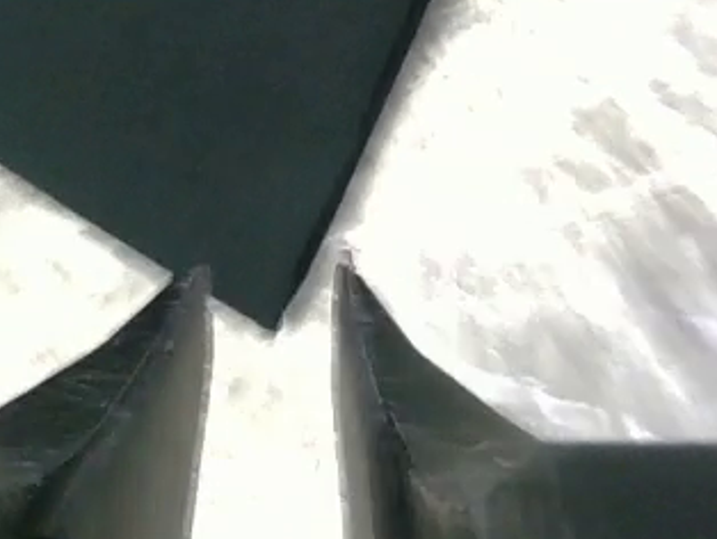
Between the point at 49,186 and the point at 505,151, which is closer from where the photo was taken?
the point at 505,151

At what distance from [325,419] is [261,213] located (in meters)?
0.063

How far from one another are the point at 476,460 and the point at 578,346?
160mm

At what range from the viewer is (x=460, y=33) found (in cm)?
21.4

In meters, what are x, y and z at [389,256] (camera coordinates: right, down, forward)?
(0.008, -0.004, 0.239)

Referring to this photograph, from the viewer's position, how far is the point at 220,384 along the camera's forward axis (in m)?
0.271

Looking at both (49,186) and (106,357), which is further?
(49,186)

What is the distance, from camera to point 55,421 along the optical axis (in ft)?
0.281

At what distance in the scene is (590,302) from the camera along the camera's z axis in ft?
0.736

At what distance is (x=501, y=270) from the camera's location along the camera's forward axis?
9.05 inches

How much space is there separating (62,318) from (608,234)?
0.170 metres

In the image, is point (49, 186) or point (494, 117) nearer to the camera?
point (494, 117)

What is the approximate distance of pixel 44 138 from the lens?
258 millimetres

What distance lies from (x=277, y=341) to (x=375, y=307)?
134 mm

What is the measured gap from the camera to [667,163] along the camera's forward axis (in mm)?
208

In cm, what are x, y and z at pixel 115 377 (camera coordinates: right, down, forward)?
(-2.7, 1.2, 9.8)

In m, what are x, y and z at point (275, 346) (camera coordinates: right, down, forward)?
(-0.024, 0.022, 0.260)

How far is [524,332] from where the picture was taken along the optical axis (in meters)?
0.233

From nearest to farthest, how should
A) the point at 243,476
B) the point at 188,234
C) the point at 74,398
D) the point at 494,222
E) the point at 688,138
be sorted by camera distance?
the point at 74,398, the point at 688,138, the point at 494,222, the point at 188,234, the point at 243,476

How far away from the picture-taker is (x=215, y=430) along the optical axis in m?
0.277

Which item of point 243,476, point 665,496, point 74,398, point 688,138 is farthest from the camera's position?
point 243,476

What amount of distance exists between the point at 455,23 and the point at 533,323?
0.253 ft

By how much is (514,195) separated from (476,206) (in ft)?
0.034
